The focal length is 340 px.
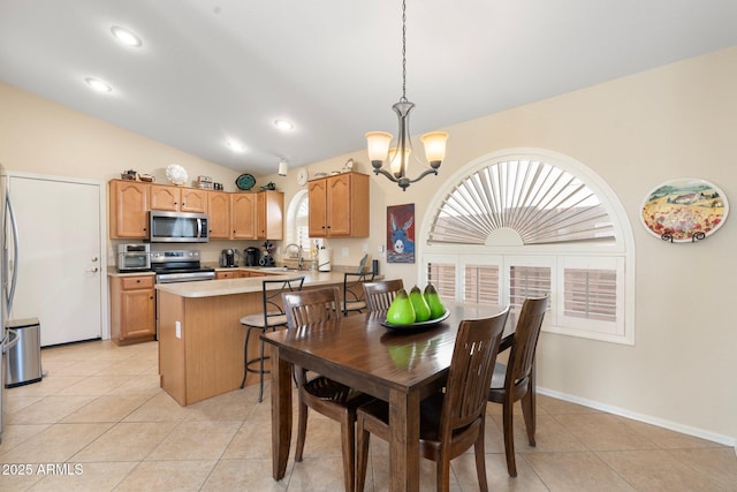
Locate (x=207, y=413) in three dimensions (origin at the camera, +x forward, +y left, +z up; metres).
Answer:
(2.55, 1.20, -1.25)

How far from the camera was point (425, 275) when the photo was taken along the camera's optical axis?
11.9 feet

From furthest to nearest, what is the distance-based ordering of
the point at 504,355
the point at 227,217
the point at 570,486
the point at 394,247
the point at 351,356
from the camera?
the point at 227,217 > the point at 394,247 > the point at 504,355 > the point at 570,486 > the point at 351,356

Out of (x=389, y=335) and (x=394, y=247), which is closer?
(x=389, y=335)

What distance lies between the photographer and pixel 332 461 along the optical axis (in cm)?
198

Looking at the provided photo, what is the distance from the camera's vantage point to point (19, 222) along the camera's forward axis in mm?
3891

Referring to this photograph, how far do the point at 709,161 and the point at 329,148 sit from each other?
347cm

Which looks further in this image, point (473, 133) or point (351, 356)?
point (473, 133)

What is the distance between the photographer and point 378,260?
4.06 metres

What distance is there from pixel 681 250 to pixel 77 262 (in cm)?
610

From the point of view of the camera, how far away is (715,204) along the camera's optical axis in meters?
2.12

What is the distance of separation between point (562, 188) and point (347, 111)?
2073 millimetres

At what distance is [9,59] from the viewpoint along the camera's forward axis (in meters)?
3.39

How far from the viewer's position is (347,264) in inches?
178

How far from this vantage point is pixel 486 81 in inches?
105

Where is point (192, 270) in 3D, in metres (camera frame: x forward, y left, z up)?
(4.80, 2.48, -0.34)

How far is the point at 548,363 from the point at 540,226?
45.3 inches

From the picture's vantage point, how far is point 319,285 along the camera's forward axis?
345 cm

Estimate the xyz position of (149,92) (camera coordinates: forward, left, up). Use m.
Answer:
(3.65, 2.35, 1.64)

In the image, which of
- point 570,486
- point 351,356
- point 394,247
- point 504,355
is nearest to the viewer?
point 351,356

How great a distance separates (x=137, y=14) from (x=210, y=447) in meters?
3.11

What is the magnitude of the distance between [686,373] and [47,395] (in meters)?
4.81

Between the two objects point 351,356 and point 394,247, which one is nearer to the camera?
point 351,356
